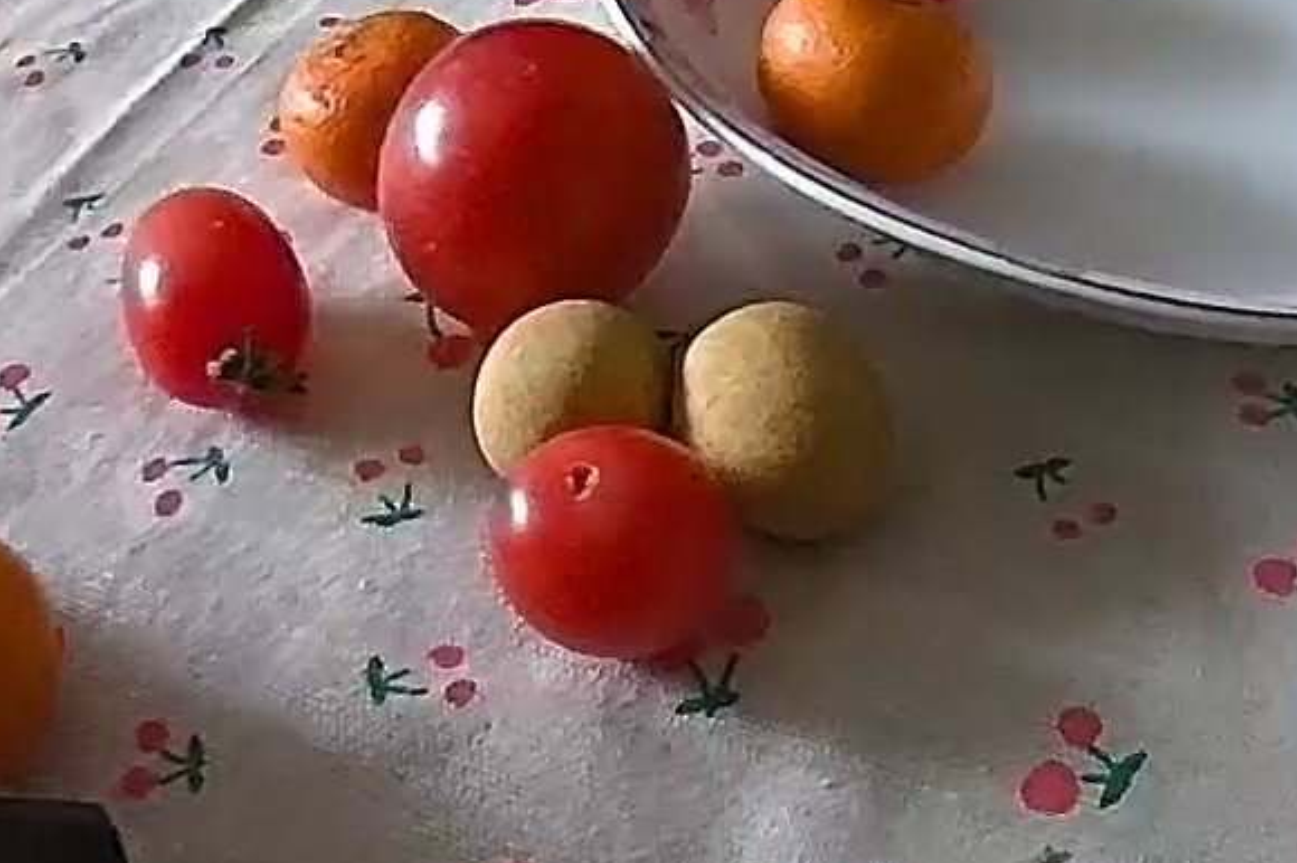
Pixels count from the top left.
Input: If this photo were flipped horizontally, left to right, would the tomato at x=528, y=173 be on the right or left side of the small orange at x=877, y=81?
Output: right
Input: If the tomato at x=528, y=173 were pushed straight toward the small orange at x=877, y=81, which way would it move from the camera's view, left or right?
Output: right
